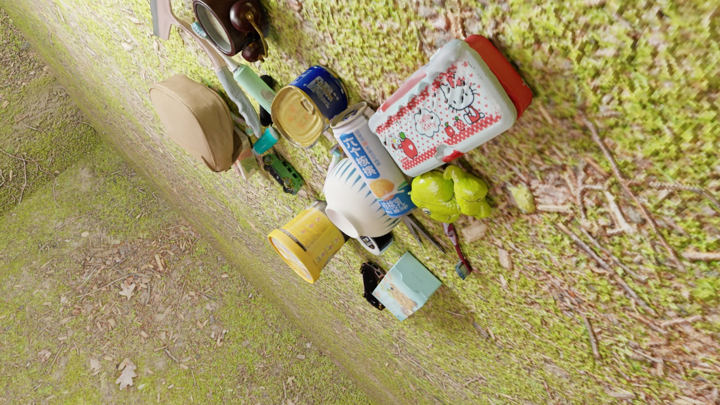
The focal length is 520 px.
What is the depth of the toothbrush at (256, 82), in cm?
70.1
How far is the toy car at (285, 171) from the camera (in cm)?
93.3
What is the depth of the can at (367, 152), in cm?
59.9
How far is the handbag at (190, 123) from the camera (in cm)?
92.8
